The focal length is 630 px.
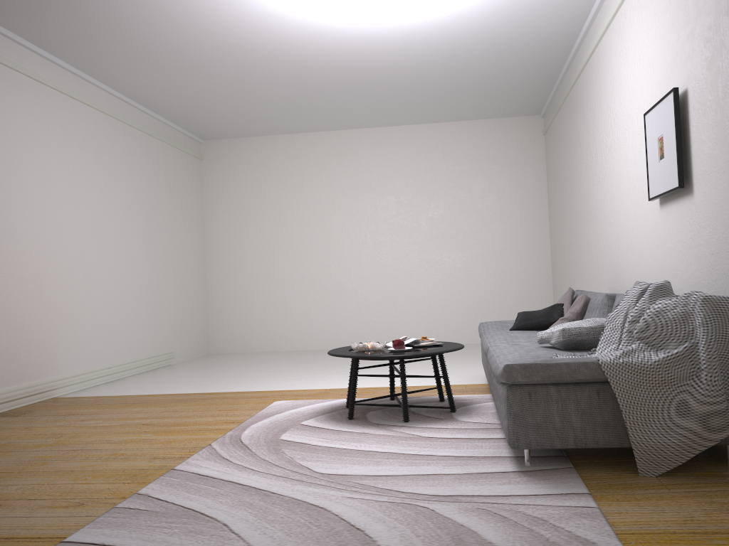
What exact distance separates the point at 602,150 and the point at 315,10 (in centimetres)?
276

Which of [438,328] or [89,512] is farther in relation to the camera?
[438,328]

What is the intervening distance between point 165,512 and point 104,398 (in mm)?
3483

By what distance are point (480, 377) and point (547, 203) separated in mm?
3942

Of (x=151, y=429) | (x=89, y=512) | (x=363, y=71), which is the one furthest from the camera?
(x=363, y=71)

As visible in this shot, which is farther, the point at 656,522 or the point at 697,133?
the point at 697,133

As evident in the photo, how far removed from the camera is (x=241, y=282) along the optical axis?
30.9 ft

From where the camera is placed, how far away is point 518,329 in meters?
5.08

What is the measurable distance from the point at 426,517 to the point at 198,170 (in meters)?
8.02

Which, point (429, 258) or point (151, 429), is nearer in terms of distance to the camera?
point (151, 429)

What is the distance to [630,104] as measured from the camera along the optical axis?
4.67m

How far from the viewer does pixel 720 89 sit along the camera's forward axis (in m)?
3.12

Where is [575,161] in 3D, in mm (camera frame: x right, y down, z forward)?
(2013, -1222, 6833)

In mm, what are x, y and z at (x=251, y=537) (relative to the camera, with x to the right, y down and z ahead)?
(-485, 928, 2218)

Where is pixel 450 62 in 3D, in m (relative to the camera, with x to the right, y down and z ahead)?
(0.65, -2.24, 6.66)

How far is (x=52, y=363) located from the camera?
5.79 m

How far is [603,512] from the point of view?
2.31 m

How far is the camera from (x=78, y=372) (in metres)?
6.16

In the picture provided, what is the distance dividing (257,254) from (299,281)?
0.76 meters

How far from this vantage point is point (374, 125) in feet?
29.9

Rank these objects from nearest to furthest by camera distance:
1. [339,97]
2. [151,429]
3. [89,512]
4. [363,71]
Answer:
[89,512]
[151,429]
[363,71]
[339,97]

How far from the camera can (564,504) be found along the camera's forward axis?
7.84 ft

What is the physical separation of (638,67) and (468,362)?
11.7ft
